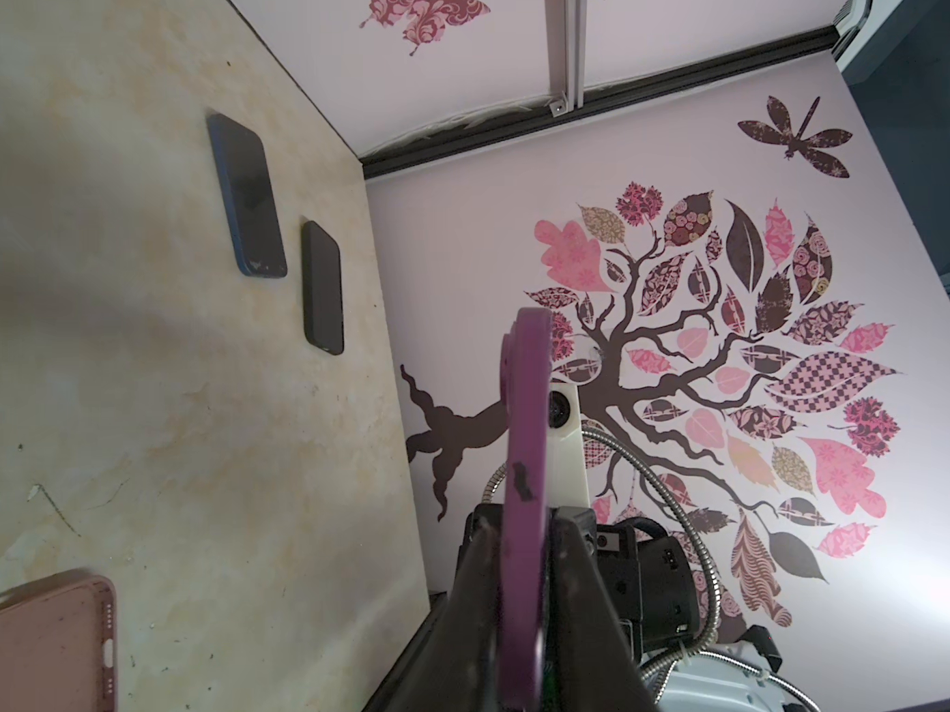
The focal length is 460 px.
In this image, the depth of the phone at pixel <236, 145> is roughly 44.5 cm.
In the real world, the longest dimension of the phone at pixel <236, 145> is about 14.7 cm.
